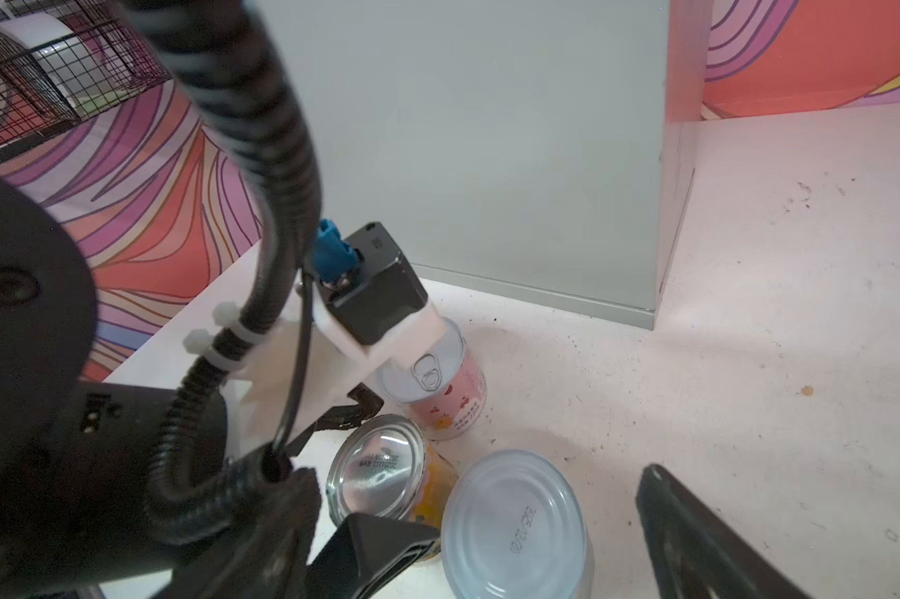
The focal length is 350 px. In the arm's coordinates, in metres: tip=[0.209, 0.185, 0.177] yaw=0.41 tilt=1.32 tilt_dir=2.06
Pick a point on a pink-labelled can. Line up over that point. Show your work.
Pink-labelled can: pixel (441, 391)
Where the gripper would land: (544, 576)
Error right in the picture ≈ -0.059 m
Error up in the picture ≈ 0.104 m
Picture right, in the arm's axes = (cos(yaw), sin(yaw)) = (cos(0.41), sin(0.41)) = (0.917, 0.399)
Picture up, in the arm's axes = (-sin(yaw), cos(yaw)) = (-0.399, 0.917)
Move = error right × picture right + error up × picture up = -0.059 × (0.917, 0.399) + 0.104 × (-0.399, 0.917) = (-0.096, 0.072) m
Target = tip + move = (0.209, 0.185) + (-0.096, 0.072) = (0.113, 0.257) m
Length of the move = √((-0.096)² + 0.072²) = 0.120 m
Lined up already (within 0.02 m)? 0.120 ≥ 0.02, so no
